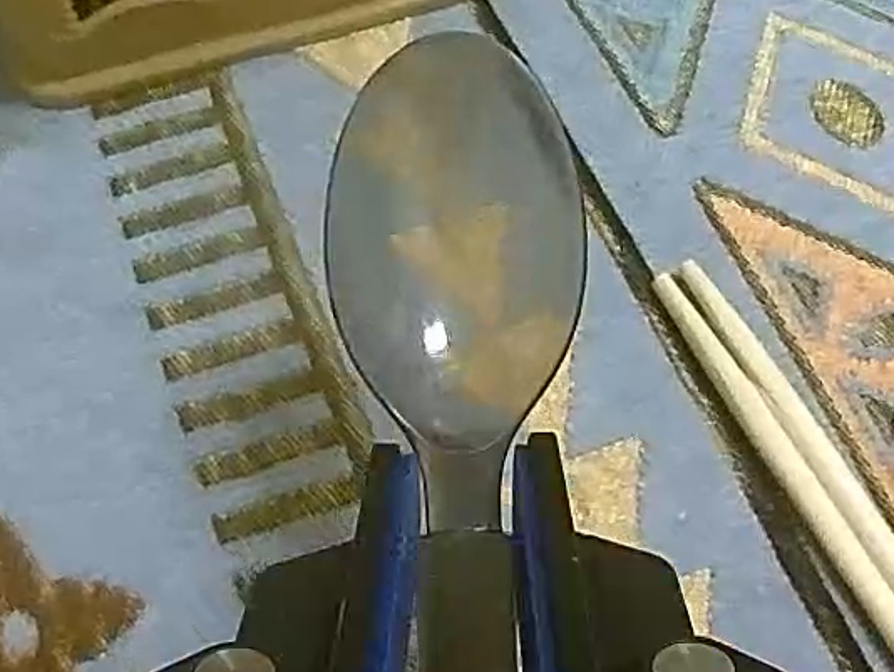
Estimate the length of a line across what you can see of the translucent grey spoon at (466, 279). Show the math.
Real size ≈ 3.3 cm
Edge pixels: (328, 293), (586, 268)
Size in pixels = √((586 - 328)² + (293 - 268)²) = 259 px
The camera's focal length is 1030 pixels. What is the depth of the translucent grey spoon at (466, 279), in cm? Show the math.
Distance from the camera = focal length · real size / size in pixels = 1030 · 3.3 / 259 = 13.1 cm
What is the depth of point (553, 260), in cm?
13.1
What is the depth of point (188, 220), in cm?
20.0
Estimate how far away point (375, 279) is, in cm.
13.0
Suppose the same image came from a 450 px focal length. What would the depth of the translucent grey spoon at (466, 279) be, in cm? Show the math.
Distance from the camera = focal length · real size / size in pixels = 450 · 3.3 / 259 = 5.7 cm
